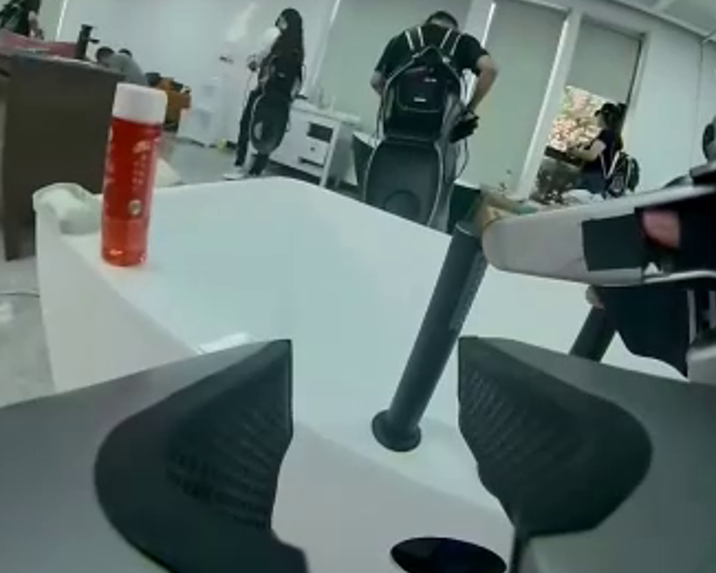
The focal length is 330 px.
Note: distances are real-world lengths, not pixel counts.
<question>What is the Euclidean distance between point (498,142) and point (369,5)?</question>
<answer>Estimated: 2.42 m.</answer>
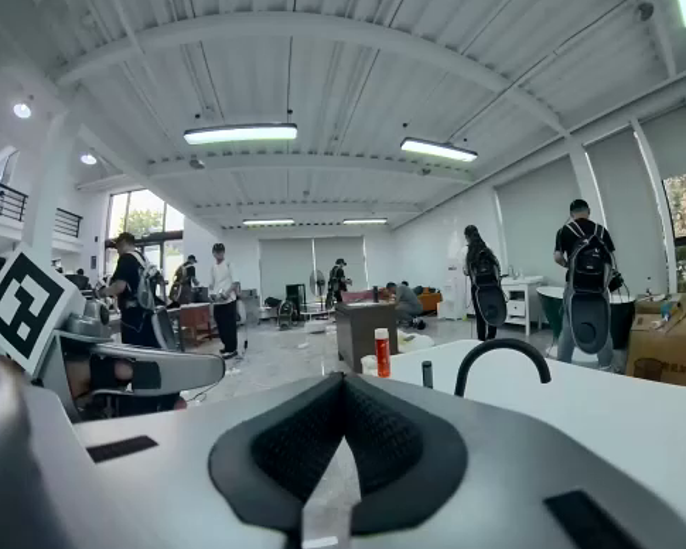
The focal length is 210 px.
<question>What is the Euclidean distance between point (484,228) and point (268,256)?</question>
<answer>Estimated: 5.51 m.</answer>
